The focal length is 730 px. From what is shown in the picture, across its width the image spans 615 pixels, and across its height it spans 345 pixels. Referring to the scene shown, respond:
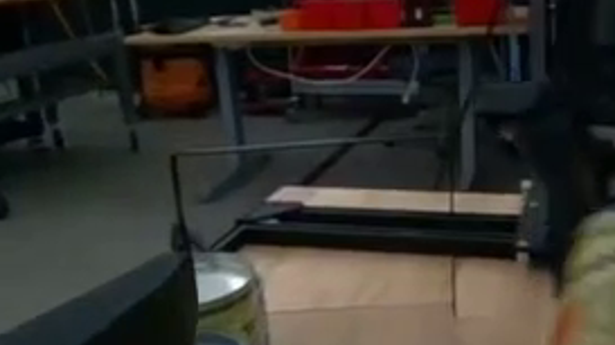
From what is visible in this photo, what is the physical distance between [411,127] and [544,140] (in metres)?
3.208

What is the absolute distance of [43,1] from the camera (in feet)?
12.163

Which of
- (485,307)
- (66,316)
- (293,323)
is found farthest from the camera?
(485,307)

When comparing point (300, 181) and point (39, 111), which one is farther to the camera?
point (39, 111)

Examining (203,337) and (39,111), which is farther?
(39,111)

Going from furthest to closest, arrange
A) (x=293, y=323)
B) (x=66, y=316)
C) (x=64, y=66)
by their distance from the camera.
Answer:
(x=64, y=66), (x=293, y=323), (x=66, y=316)

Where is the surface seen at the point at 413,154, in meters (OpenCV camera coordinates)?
(0.512, -0.087, 3.452)

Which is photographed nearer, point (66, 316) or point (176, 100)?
point (66, 316)

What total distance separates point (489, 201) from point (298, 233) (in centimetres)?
22.6

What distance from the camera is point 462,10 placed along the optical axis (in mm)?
2797

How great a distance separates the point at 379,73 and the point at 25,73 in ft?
5.643

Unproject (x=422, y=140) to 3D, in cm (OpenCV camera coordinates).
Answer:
(55.5, -15.1, 344.5)

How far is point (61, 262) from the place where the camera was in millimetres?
2921

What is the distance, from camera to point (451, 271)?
703mm

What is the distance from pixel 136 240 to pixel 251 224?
7.551 feet

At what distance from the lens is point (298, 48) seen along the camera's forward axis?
11.843 feet

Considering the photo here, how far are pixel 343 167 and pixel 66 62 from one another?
1.502m

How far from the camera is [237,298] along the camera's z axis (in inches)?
16.01

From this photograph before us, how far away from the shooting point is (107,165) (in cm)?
405.1

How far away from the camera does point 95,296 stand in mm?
93

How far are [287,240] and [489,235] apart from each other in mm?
220

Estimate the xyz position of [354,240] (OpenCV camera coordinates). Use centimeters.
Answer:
(5.2, 7.2, 77.8)

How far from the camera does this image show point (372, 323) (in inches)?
21.38
